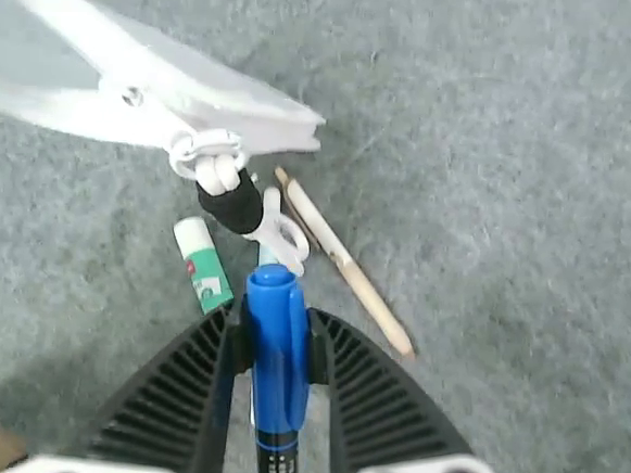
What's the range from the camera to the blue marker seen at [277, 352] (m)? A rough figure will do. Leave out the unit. 0.12
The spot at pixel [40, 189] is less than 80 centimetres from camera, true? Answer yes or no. Yes
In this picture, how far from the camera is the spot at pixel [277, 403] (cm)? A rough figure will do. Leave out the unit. 12
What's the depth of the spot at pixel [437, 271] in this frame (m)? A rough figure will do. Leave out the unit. 0.31
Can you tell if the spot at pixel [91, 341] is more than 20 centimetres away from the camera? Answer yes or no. Yes
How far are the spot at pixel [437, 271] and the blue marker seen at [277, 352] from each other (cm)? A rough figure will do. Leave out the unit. 21
